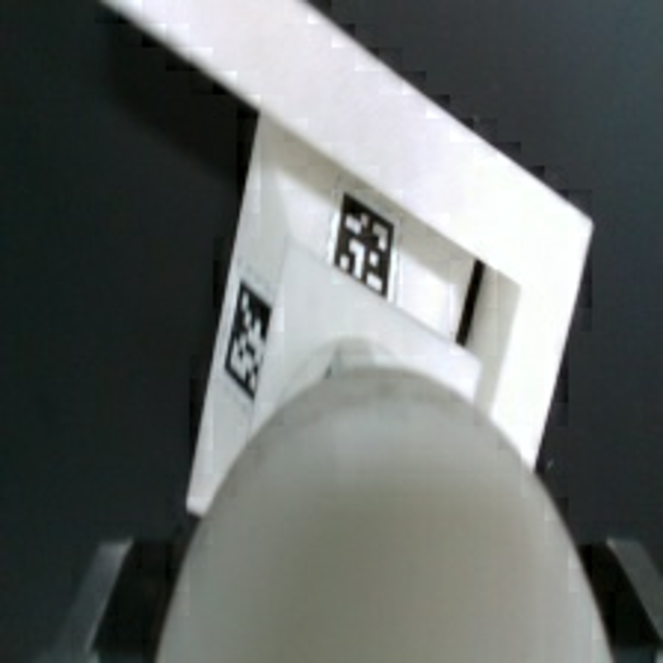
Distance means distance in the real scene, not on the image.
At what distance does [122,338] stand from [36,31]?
66mm

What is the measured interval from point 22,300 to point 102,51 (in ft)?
0.193

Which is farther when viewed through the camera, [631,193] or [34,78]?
[631,193]

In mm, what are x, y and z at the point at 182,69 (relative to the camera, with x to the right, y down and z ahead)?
(-55, -51, 167)

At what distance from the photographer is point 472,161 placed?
152 millimetres

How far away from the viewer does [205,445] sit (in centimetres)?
17.3

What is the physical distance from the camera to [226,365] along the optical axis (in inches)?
6.61

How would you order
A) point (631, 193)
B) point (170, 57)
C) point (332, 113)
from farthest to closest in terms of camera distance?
point (631, 193), point (170, 57), point (332, 113)

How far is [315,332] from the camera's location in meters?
0.119

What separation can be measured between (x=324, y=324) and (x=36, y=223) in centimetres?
11.7

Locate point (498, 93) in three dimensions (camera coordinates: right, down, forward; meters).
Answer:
(0.063, -0.050, 0.180)

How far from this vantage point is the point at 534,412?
0.165 meters

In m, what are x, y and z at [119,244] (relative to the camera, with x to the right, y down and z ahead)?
(-0.079, -0.017, 0.171)

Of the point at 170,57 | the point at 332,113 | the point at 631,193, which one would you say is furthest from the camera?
the point at 631,193

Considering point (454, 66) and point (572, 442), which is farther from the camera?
point (572, 442)

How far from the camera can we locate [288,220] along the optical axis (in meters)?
0.159

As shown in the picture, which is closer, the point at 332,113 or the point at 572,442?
the point at 332,113

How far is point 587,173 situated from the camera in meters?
0.188

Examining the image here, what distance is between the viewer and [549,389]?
0.165 metres

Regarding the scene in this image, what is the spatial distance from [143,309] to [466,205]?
118mm

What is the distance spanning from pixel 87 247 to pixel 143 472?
5.2 centimetres

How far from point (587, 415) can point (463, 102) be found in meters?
0.093

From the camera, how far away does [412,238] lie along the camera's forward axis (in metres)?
0.168
